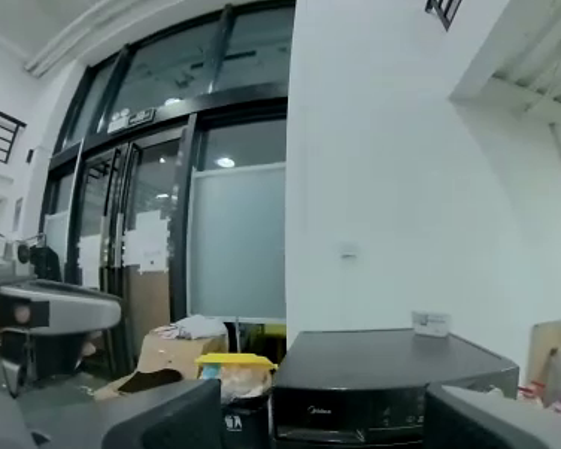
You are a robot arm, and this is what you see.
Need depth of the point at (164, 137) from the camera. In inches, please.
87.7 inches

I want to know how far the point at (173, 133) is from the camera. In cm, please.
221.1 centimeters

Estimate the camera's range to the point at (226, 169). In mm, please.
2030 millimeters

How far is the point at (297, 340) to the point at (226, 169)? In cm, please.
166.9 centimeters

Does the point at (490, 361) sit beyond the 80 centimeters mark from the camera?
nope

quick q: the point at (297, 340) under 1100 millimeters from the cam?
yep

